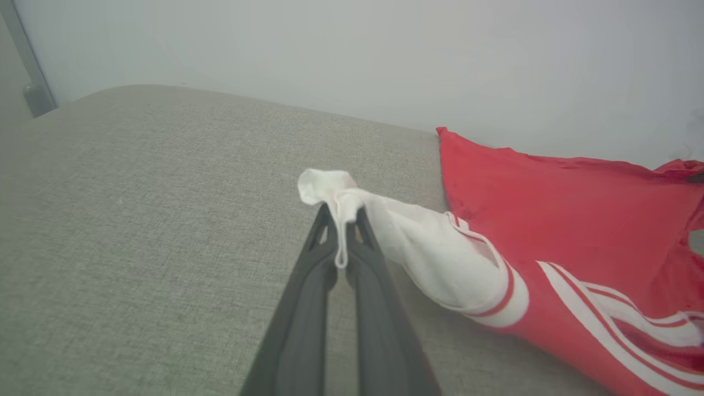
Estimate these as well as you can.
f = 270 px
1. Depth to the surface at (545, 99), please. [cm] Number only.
53.6
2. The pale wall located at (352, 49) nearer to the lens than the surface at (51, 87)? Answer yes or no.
yes
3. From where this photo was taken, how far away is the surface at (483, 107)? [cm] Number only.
55.4
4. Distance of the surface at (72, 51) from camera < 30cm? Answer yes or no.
no
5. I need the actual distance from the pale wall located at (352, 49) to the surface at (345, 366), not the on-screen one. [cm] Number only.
50.7
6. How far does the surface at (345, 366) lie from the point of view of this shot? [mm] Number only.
141
